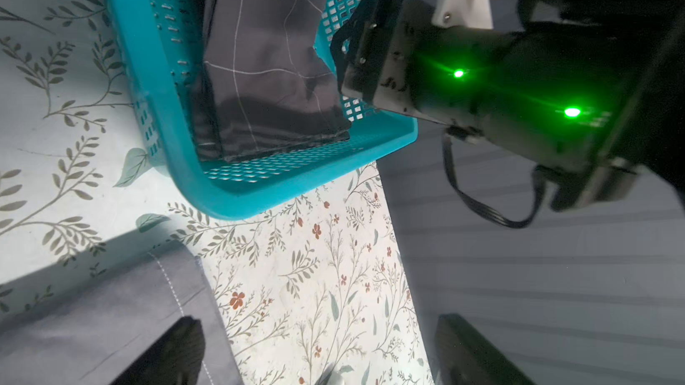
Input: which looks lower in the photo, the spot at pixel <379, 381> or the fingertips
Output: In the photo, the spot at pixel <379, 381> appears lower than the fingertips.
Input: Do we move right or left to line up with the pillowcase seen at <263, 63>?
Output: I'm going with left.
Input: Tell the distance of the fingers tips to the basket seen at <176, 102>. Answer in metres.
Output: Roughly 0.105 m.
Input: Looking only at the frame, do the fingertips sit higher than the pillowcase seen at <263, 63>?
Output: No.
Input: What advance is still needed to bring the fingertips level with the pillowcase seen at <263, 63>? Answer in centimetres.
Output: Still 23.0 cm.
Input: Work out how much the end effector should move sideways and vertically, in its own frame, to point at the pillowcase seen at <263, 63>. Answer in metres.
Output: Move 0.052 m to the left and 0.050 m up.
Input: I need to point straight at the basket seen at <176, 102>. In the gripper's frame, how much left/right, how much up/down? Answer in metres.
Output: The sideways and vertical offset from the gripper's axis to the basket seen at <176, 102> is 0.063 m to the left and 0.056 m up.
